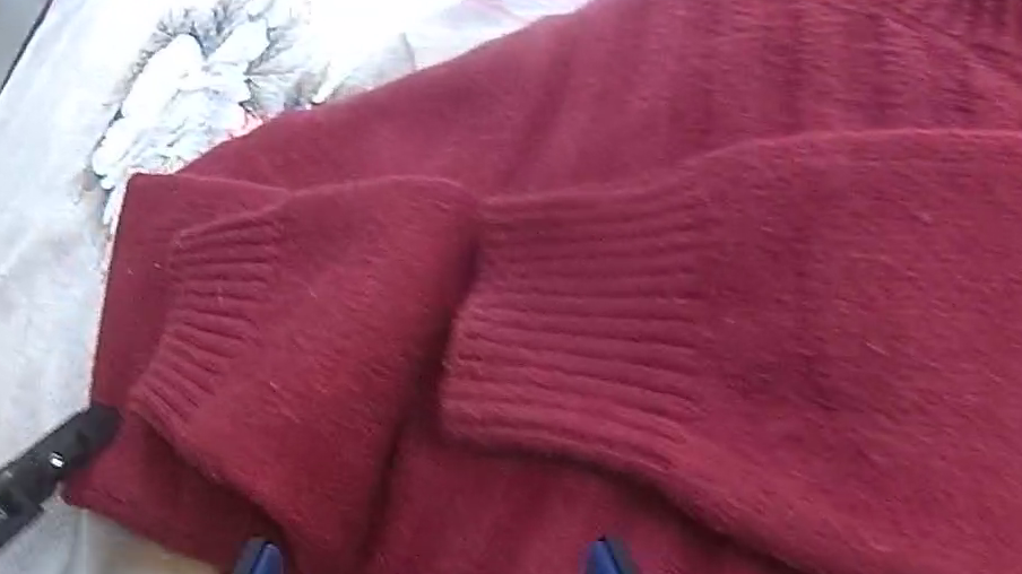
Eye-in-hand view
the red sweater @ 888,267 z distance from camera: 14 centimeters
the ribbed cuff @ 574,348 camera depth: 17 centimeters
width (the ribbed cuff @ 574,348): 6 centimeters
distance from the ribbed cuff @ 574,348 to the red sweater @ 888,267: 8 centimeters
